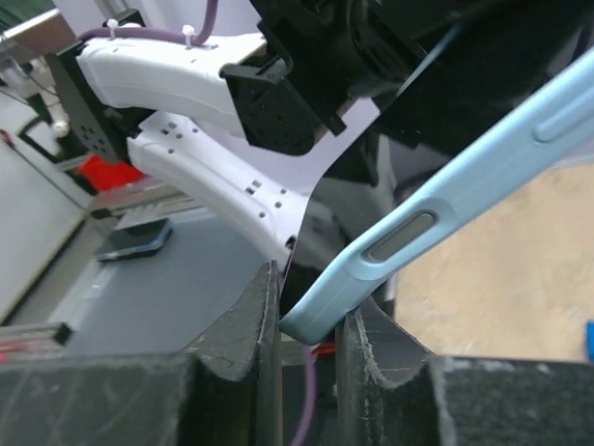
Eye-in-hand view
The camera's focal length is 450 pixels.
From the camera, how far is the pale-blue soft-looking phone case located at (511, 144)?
7.0 cm.
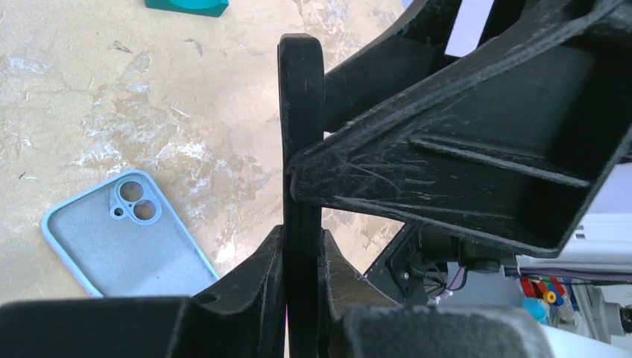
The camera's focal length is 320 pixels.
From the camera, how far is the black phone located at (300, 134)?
8.9 cm.
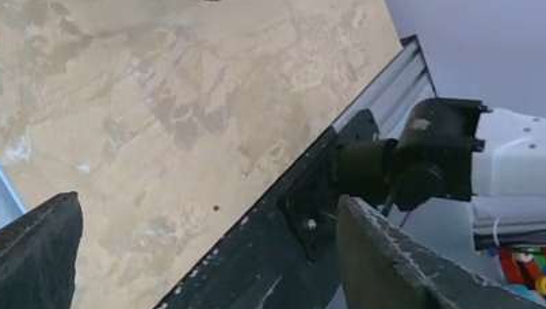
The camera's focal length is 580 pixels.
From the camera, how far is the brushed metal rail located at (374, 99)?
69.4 cm.
